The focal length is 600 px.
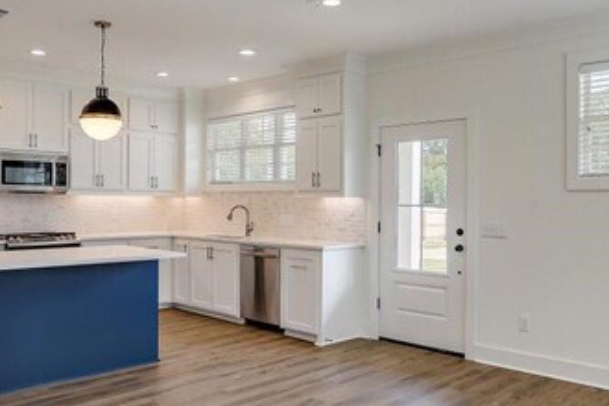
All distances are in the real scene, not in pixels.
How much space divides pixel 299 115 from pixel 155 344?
2695mm

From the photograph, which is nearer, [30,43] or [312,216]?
[30,43]

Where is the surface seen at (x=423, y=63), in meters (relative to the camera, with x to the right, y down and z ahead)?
(1.07, -1.26, 5.56)

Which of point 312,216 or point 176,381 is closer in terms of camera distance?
point 176,381

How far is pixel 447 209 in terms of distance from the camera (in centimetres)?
542

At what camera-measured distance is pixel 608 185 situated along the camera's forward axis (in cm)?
450

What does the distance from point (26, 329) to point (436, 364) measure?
127 inches

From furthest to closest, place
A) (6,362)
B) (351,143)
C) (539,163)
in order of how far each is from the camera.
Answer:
(351,143)
(539,163)
(6,362)

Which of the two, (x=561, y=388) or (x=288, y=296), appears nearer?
(x=561, y=388)

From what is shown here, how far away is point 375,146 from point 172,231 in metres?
3.32

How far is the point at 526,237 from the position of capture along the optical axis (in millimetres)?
4914

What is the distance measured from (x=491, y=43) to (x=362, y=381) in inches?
115

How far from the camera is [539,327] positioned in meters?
4.84

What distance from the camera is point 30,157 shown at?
623 centimetres

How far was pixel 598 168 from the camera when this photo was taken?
4582 millimetres

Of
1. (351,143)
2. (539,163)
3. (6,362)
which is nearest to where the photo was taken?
(6,362)

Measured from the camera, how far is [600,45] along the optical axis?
4.56 metres

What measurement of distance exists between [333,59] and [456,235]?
2.05 metres

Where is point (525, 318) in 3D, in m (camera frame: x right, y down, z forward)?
(1.76, 0.93, 4.92)

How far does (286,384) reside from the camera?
442cm

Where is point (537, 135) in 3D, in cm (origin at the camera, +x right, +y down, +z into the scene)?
(183, -53, 486)

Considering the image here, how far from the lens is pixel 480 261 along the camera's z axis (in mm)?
5166

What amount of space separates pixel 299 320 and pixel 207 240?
1.61m
